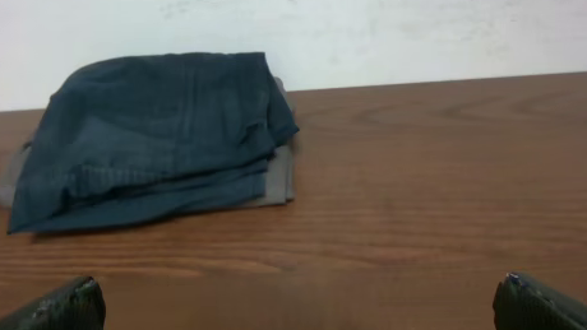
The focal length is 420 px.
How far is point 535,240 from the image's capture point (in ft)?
1.076

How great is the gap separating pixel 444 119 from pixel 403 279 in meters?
0.260

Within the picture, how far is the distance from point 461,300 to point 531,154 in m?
0.216

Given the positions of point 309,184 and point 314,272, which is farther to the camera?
point 309,184

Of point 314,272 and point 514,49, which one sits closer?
point 314,272

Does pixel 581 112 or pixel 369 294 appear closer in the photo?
pixel 369 294

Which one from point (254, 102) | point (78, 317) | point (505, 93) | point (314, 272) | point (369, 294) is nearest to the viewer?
point (78, 317)

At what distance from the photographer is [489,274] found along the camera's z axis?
30.5 centimetres

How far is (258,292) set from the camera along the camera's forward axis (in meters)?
0.311

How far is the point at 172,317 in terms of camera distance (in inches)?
11.74

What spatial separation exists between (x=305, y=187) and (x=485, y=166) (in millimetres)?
183

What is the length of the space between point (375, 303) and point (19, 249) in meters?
0.313

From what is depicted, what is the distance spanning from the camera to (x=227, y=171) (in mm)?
403

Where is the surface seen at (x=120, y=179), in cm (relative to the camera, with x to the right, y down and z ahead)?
(-15.3, 1.2, 37.0)

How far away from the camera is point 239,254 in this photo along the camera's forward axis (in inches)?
13.59

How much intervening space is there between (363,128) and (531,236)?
0.225m

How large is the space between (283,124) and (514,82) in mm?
353

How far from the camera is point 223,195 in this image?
385mm

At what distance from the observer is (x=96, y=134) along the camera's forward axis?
41.2 centimetres

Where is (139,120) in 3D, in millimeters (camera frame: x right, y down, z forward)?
(-164, -48, 442)

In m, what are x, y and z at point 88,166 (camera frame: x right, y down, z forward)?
(-0.181, 0.001, 0.368)

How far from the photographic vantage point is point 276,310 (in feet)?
0.973

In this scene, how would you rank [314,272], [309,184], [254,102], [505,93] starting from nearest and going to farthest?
1. [314,272]
2. [309,184]
3. [254,102]
4. [505,93]
